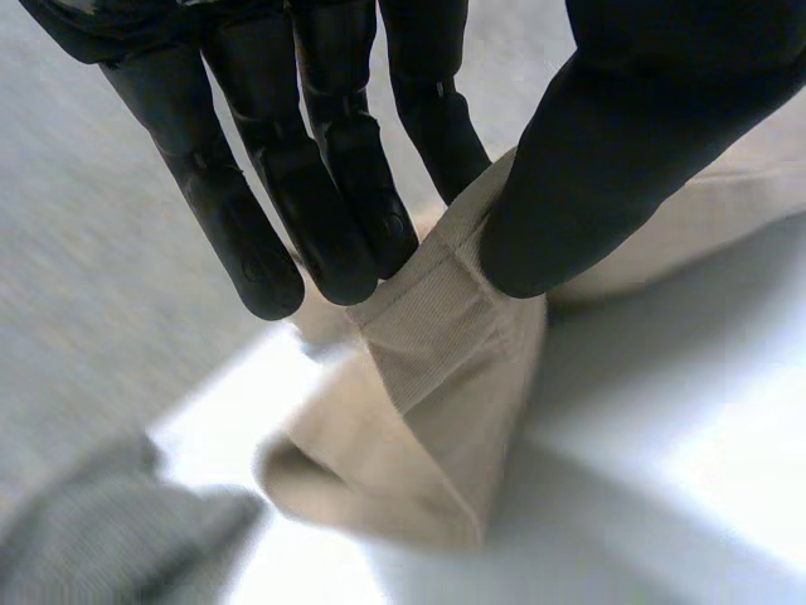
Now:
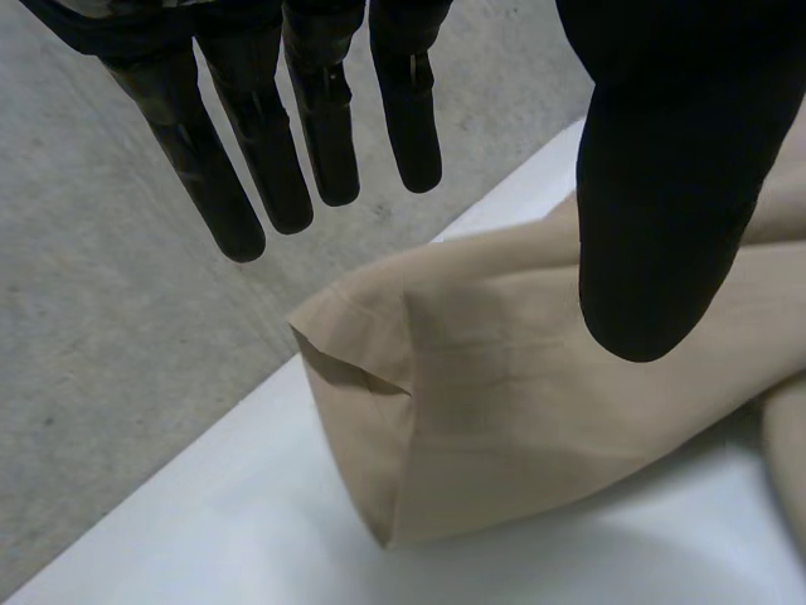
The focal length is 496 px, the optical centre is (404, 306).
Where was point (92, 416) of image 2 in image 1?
[195, 311]
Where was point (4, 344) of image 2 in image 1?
[133, 256]
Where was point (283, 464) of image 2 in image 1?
[325, 348]
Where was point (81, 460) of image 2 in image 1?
[189, 343]
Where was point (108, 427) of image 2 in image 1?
[207, 320]
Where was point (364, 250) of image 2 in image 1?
[408, 180]
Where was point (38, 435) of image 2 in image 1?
[159, 323]
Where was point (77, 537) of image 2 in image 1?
[190, 396]
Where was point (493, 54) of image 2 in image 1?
out of view
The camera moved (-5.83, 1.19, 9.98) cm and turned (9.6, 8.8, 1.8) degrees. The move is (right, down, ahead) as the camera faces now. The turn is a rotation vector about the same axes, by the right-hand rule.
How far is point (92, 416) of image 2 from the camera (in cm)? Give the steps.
In image 1: (195, 311)
Lens distortion: small
Corrected for the turn = (195, 311) rotated by (-9.6, -8.8, -1.8) degrees = (95, 408)
Parallax in y = 408 - 416 = -8 px, too small to triangulate
Estimated depth ≈ 45.7 cm
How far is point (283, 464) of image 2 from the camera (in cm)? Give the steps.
In image 1: (325, 348)
Lens distortion: small
Corrected for the turn = (325, 348) rotated by (-9.6, -8.8, -1.8) degrees = (243, 441)
Parallax in x = 243 - 283 = -40 px
Pixels from centre = 243 - 404 = -161 px
Depth = (focal length * move right - pixels from centre * move ahead) / parallax = (496 * (-5.83) - (-161) * 9.98) / (-40) = (-2891.68 - (-1606.78)) / (-40) = -1284.9 / (-40) = 32.1 cm
